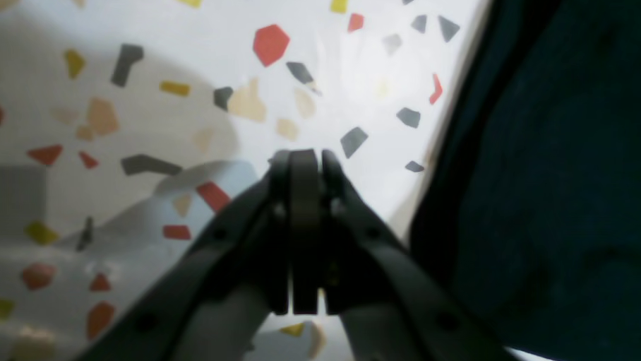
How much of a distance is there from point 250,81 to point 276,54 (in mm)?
14

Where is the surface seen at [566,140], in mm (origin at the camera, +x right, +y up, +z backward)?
(109, 17, -176)

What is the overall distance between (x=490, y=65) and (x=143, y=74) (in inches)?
5.25

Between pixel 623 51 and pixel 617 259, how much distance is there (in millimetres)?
98

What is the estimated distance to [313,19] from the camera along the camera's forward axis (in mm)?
142

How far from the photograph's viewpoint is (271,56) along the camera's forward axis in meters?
0.14

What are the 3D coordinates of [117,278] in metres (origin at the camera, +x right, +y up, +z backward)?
(-0.073, -0.035, -0.133)

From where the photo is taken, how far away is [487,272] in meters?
0.17

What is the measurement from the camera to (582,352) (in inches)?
7.71

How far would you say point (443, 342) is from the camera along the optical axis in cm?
6.2

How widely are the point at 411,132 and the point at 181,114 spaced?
0.293 ft

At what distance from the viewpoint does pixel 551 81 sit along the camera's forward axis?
0.17 m

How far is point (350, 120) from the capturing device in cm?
15.1

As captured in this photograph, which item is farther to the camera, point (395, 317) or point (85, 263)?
point (85, 263)

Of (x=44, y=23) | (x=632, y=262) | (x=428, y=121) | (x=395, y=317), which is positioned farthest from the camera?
(x=632, y=262)

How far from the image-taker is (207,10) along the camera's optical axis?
5.21 inches

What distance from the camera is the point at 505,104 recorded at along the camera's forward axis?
165 mm

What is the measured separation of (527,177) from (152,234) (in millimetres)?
157

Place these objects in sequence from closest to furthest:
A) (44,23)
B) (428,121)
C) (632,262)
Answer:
(44,23)
(428,121)
(632,262)

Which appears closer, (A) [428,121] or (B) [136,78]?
(B) [136,78]

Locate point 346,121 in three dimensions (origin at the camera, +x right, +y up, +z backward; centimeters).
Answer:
(1.0, 2.3, -15.1)

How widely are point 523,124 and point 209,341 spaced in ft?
0.51
